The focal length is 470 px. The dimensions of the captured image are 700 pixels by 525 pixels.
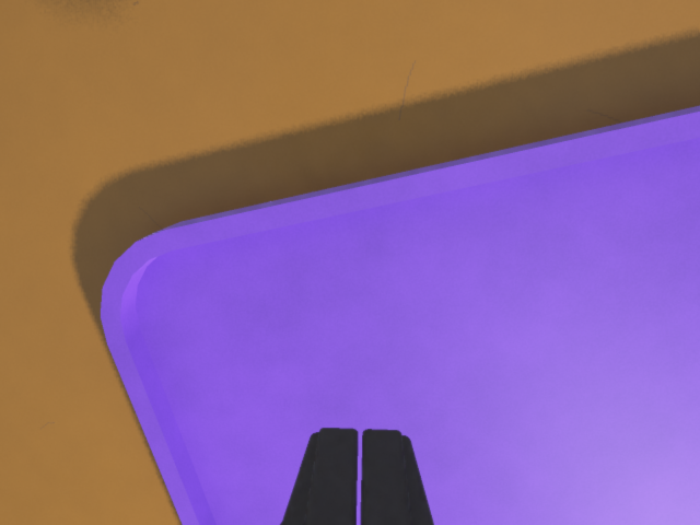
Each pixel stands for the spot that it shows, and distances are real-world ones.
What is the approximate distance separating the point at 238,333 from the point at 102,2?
123mm

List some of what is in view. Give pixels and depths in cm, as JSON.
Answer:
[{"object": "tray", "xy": [436, 334], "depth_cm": 17.6}]

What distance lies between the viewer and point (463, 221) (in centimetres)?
16.3

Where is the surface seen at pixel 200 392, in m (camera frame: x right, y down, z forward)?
(-0.062, 0.053, 0.193)

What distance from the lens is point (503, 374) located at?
179mm

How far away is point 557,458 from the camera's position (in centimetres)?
18.8

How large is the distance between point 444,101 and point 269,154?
0.06 m

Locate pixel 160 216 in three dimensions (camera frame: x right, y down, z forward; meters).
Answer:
(-0.071, -0.017, 0.175)

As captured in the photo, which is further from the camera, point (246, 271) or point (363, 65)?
point (246, 271)

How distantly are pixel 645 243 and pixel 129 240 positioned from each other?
186 millimetres

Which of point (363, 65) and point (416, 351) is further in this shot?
point (416, 351)

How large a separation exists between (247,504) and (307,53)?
18.8 cm

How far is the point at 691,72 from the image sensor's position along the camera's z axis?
0.15 meters

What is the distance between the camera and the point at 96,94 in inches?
6.42

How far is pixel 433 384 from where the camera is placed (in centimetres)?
18.3

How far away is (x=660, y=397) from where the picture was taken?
177 millimetres

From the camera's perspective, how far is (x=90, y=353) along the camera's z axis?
0.20m
